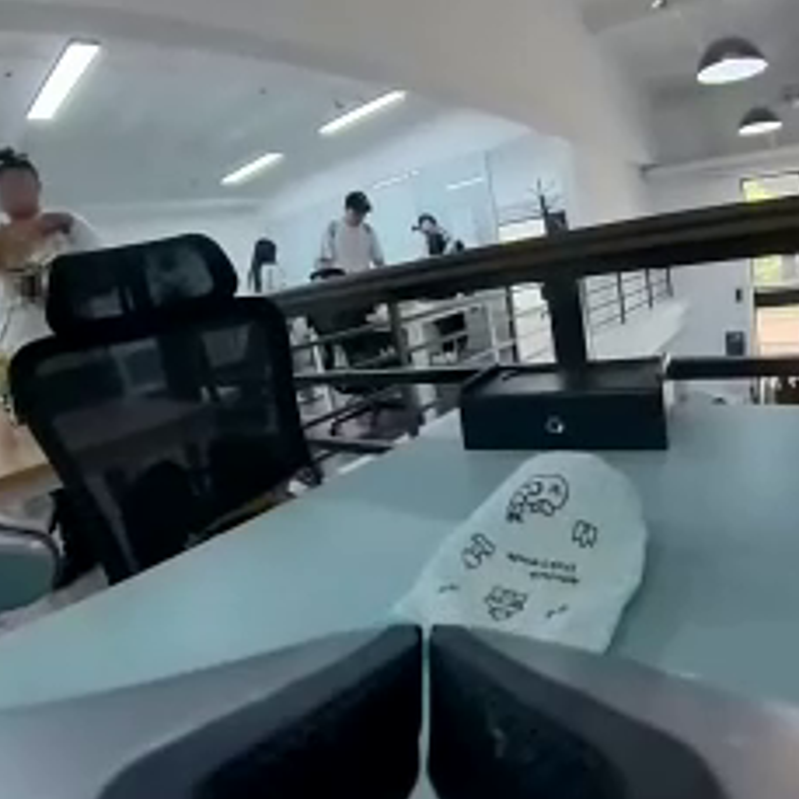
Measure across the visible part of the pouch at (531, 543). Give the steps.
True span ≈ 13.8 cm
Endpoints: (453, 532), (642, 561)
Span in the image = √((642 - 453)² + (561 - 532)²) = 191 px
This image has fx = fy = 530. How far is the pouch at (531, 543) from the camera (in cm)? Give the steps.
Distance = focal length × true span / span in the image = 530 × 13.8 / 191 = 38.3 cm
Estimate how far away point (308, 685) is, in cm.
7.7
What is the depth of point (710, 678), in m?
0.239
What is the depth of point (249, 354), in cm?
100.4
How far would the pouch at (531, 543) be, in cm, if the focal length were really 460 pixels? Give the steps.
Distance = focal length × true span / span in the image = 460 × 13.8 / 191 = 33.2 cm
